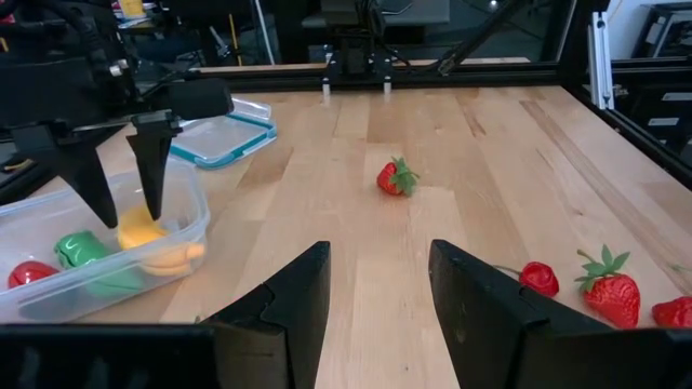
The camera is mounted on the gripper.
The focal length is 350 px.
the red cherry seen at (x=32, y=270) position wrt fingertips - 0.246 metres left, then 0.084 metres down, then 0.127 metres forward
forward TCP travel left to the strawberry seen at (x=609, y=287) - 0.097 metres
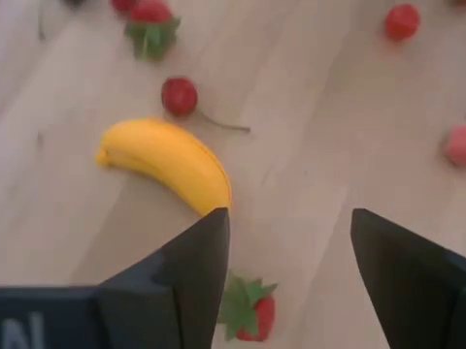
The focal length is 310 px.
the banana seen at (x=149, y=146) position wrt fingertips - 0.071 metres left, then 0.007 metres up, then 0.078 metres forward
